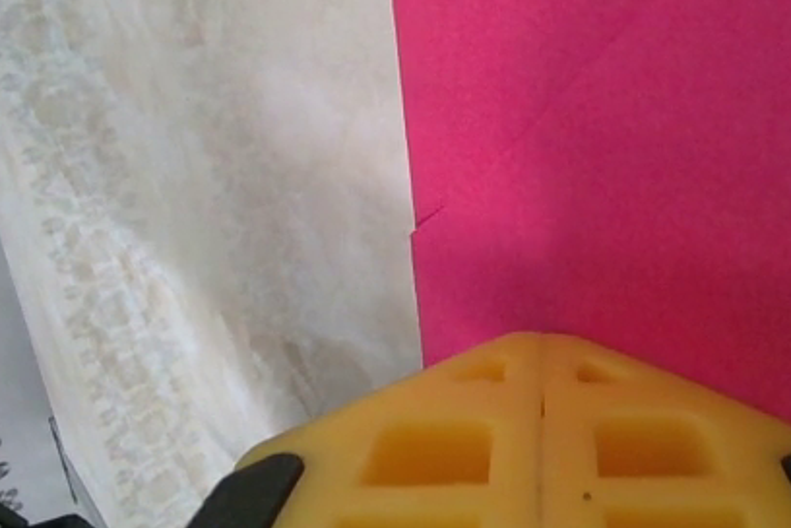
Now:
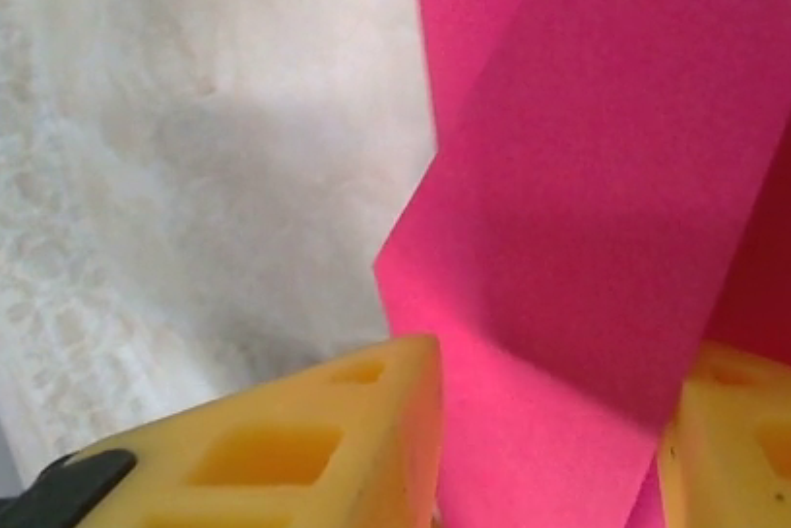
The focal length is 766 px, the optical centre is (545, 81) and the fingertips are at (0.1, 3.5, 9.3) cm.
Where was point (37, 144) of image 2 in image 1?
[58, 75]
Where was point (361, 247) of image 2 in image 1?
[352, 242]
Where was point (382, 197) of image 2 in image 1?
[364, 188]
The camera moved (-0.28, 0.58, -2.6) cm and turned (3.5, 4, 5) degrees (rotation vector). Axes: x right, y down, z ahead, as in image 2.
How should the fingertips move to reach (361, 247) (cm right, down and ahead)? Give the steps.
In image 1: (352, 242)
Lens distortion: small
Corrected for the turn = (352, 242) rotated by (-3.5, -4, -5) degrees = (308, 315)
Shift in y = 315 − 247 = 68 px
Pixels from centre = 315 − 81 = 234 px
Depth = (focal length × move down − pixels from centre × move ahead) / shift = (766 × 0.58 − 234 × (-2.6)) / 68 = (444.28 − (-608.4)) / 68 = 1052.68 / 68 = 15.5 cm
Right of the camera = (x − centre x) × depth / focal length = (361 − 545) × 15.5 / 766 = -3.7 cm
Down from the camera = (y − centre y) × depth / focal length = (247 − 81) × 15.5 / 766 = 3.4 cm
Offset = (right, down, depth) − fingertips = (-3.7, 3.4, 15.5) − (0.1, 3.5, 9.3) = (-3.8, -0.1, 6.2) cm
If I closed now, would that point be between the fingertips? no
